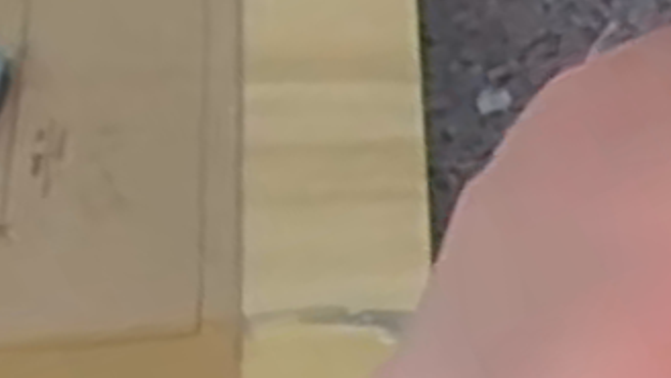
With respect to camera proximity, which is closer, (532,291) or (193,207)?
(532,291)

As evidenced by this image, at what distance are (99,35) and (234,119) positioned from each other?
42 mm

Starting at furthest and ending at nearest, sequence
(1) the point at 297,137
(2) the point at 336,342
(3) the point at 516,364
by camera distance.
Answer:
(1) the point at 297,137
(2) the point at 336,342
(3) the point at 516,364

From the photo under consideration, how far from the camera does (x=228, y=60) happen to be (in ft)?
1.168

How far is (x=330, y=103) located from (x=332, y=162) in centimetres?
1.7

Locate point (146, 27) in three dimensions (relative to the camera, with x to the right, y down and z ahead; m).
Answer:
(-0.045, -0.039, 0.364)

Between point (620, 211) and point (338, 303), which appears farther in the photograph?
point (338, 303)

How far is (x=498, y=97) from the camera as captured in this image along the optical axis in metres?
1.257

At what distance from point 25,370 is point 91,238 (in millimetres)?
34

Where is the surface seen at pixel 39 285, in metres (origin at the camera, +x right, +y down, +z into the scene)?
(-0.063, 0.020, 0.321)

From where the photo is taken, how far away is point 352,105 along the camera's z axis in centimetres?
34.4

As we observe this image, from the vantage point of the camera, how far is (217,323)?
31.3 centimetres

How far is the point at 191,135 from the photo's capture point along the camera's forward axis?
1.124 ft

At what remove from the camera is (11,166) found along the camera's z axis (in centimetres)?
34.2

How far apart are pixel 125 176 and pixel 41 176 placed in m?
0.019

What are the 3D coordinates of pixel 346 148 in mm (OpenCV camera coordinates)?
(3, -9, 338)

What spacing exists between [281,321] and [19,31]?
10.8cm

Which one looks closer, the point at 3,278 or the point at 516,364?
the point at 516,364

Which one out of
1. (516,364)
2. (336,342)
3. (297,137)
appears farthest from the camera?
(297,137)

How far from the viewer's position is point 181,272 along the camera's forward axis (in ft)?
1.050

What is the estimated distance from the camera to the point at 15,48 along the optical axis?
364 millimetres

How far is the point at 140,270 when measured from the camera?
0.322 m
